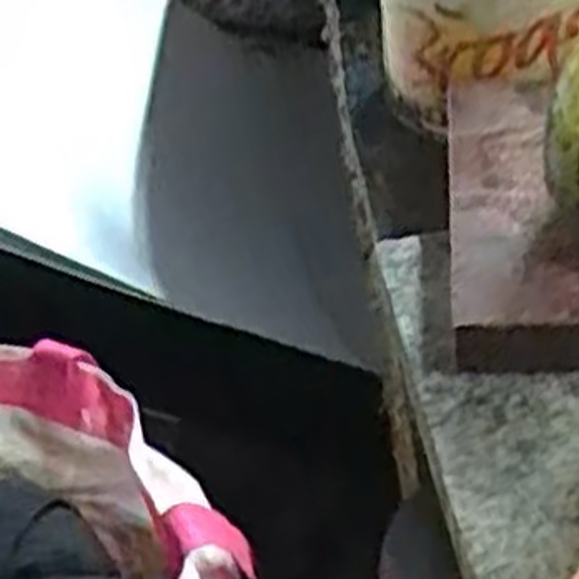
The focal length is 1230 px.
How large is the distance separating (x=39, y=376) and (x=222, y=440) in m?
0.223

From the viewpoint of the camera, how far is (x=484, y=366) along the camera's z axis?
419 mm

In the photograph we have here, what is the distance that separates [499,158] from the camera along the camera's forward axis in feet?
1.631

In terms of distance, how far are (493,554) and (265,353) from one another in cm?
36.1

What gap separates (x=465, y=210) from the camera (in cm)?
46.7

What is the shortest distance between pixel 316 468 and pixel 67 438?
25.8 cm

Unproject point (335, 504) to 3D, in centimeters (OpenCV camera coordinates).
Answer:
(2.9, 13.8, 77.9)

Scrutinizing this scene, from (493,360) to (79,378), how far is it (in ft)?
0.623

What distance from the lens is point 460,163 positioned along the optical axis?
493 millimetres

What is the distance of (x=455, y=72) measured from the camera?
22.17 inches

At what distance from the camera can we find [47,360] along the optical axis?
1.727 ft

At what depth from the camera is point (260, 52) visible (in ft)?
4.692

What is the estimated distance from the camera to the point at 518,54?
544mm

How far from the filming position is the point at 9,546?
44.5 centimetres

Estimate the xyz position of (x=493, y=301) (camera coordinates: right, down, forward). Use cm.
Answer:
(6.8, 0.5, 41.5)

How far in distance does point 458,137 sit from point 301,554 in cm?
36.9

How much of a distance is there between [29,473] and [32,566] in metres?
0.103

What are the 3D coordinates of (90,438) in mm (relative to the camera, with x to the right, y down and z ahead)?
(-86, 65, 526)
